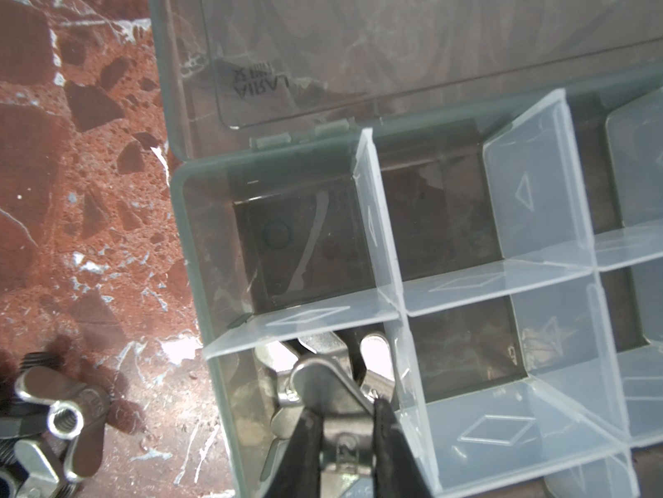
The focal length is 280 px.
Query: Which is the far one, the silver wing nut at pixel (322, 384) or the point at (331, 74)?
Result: The point at (331, 74)
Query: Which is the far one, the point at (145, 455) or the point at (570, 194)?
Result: The point at (145, 455)
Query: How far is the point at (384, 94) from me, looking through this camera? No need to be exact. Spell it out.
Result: Six inches
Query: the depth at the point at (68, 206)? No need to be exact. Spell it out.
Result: Six inches
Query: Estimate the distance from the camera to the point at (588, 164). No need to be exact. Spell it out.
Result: Six inches
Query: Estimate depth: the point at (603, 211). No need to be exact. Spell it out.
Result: Six inches
